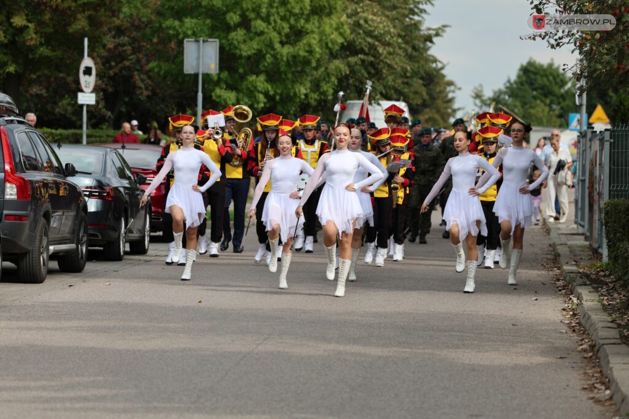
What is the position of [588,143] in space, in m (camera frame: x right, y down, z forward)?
(4.62, -1.12, 20.73)

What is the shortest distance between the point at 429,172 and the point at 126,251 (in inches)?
224

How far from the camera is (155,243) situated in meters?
21.2

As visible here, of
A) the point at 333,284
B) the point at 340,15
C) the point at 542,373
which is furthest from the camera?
the point at 340,15

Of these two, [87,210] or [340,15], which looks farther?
[340,15]

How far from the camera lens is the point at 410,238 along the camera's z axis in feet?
73.6

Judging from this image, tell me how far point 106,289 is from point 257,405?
21.0ft

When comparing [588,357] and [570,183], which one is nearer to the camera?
[588,357]

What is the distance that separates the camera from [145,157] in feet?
69.5

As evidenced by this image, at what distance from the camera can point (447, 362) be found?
8.62 meters

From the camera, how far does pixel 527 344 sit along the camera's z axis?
9633mm

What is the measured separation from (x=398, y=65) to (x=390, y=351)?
150 ft

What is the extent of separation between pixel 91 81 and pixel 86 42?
0.76 m

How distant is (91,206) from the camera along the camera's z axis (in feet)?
53.6

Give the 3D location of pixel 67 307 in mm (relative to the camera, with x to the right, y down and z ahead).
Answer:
(-2296, 909, 11461)

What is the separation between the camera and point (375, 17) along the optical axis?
176 feet

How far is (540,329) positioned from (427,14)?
54496 millimetres

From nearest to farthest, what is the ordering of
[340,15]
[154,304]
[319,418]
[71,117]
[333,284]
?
[319,418], [154,304], [333,284], [340,15], [71,117]

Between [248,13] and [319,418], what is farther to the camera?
[248,13]

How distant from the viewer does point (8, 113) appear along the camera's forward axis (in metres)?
14.2

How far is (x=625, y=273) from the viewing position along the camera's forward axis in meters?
10.4

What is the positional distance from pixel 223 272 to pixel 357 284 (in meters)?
2.00

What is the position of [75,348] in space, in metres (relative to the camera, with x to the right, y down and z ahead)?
(-1.75, 1.02, 9.03)
